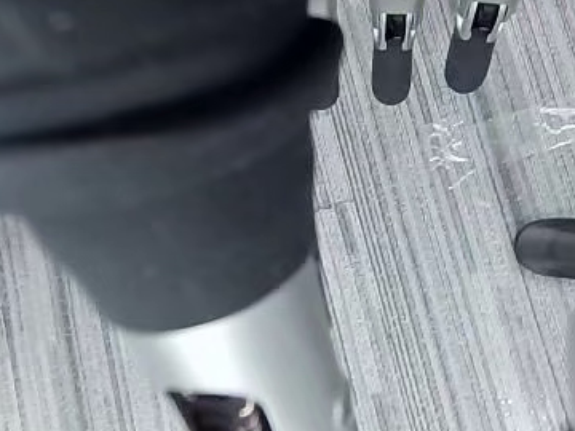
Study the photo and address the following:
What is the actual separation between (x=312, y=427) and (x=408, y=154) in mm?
544

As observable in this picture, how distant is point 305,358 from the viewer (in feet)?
0.19

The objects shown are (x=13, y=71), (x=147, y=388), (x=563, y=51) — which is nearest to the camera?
(x=13, y=71)

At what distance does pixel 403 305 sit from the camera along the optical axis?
0.60 m

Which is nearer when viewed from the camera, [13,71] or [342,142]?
[13,71]

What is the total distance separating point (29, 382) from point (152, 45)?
980 millimetres

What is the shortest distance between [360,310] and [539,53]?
1.251ft

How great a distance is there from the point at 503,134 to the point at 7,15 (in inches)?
22.95

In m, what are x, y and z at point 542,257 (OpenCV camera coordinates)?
(0.282, 0.047, 0.518)

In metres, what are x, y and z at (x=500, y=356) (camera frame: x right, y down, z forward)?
(0.247, 0.164, 0.554)

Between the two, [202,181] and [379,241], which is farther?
[379,241]

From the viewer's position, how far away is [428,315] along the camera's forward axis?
23.15 inches

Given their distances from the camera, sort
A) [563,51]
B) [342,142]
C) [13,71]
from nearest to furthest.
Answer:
[13,71]
[563,51]
[342,142]

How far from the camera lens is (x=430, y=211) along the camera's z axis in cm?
58.3

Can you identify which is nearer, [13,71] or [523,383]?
[13,71]

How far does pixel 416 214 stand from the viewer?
591 millimetres

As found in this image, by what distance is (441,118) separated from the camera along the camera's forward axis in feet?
1.89

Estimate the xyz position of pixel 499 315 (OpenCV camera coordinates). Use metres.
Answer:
(0.246, 0.116, 0.553)

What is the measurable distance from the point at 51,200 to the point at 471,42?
0.14 meters

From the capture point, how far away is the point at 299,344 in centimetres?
5.8

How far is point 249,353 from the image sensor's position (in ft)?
0.18

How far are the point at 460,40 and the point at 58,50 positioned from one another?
0.471ft

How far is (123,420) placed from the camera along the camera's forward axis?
0.79 metres
